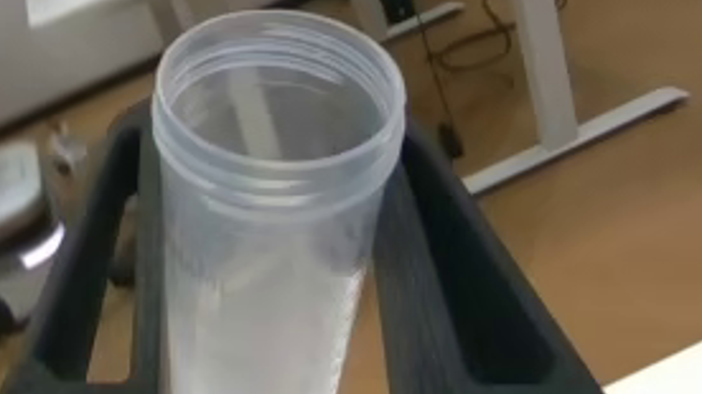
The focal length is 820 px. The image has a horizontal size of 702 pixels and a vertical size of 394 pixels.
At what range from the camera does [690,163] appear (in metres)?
1.73

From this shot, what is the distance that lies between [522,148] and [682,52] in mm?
495

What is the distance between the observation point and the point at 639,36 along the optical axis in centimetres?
222.7

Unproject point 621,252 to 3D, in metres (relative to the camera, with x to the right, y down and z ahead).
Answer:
(0.462, 0.096, 1.559)

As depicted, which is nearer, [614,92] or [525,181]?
[525,181]

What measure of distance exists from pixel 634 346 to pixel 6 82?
2.46 metres

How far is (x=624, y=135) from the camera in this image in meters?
1.87

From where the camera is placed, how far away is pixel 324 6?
3.16 m

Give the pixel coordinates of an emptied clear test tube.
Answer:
[270, 252]

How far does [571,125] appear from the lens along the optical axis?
5.991 feet

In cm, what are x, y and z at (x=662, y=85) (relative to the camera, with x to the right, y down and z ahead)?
(68.8, -25.7, 200.9)

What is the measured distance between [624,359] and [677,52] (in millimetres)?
1025

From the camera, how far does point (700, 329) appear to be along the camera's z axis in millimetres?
1369

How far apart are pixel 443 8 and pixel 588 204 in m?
1.25

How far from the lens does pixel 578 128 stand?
74.14 inches

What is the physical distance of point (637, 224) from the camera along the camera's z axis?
1.61m
